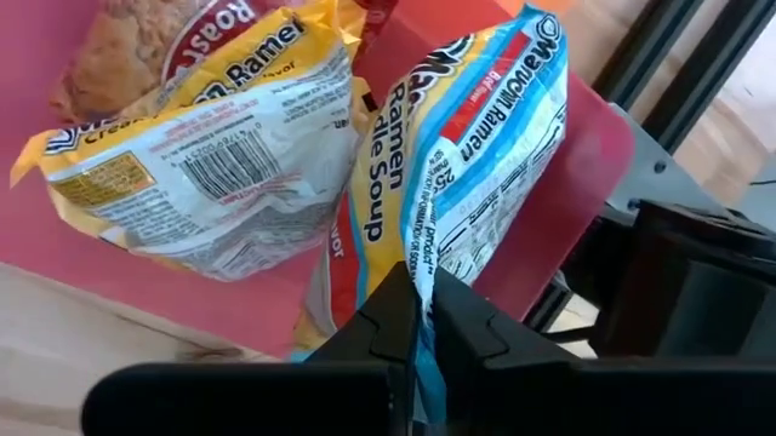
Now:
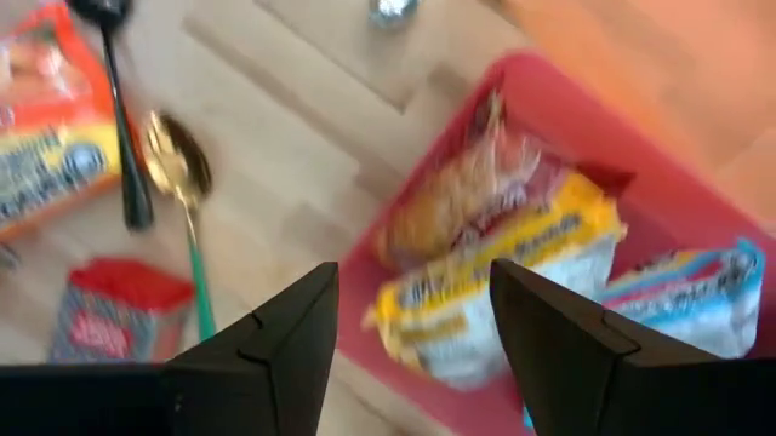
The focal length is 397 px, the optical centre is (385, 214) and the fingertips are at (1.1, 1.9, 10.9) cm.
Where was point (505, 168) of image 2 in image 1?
out of view
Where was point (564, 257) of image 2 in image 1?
[286, 79]
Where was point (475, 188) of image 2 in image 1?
[168, 1]
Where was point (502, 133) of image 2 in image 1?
out of view
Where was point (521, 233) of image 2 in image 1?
[235, 54]
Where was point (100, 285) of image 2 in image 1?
out of view
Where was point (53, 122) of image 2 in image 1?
out of view
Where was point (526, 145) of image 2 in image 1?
out of view
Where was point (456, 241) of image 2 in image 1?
[162, 79]
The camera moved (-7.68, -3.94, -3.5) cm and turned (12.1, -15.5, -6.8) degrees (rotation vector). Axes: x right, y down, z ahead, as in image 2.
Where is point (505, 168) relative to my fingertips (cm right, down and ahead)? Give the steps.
Match in image 1: out of view, so can't triangulate
Depth by eye: about 21.1 cm
Right of the camera = (x - centre x) * depth / focal length = (505 - 385) * 21.1 / 397 = 6.4 cm
Down from the camera = (y - centre y) * depth / focal length = (168 - 214) * 21.1 / 397 = -2.4 cm
Offset = (right, down, depth) - fingertips = (6.4, -2.4, 21.1) - (1.1, 1.9, 10.9) = (5.3, -4.3, 10.2) cm
Would the fingertips close on that exact spot? no
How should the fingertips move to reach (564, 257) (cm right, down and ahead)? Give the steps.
Match in image 1: (286, 79)
Lens distortion: small
With the camera's turn undone = (286, 79) rotated by (-12.1, 15.5, 6.8) degrees = (408, 166)
Parallax in x = 408 - 564 = -156 px
Pixels from centre = 408 - 385 = 23 px
Depth = (focal length * move right - pixels from centre * move ahead) / parallax = (397 * (-7.68) - 23 * (-3.5)) / (-156) = (-3048.96 - (-80.5)) / (-156) = -2968.46 / (-156) = 19.0 cm
Right of the camera = (x - centre x) * depth / focal length = (564 - 385) * 19.0 / 397 = 8.6 cm
Down from the camera = (y - centre y) * depth / focal length = (257 - 214) * 19.0 / 397 = 2.1 cm
Offset = (right, down, depth) - fingertips = (8.6, 2.1, 19.0) - (1.1, 1.9, 10.9) = (7.5, 0.2, 8.1) cm
Would the fingertips close on that exact spot? no
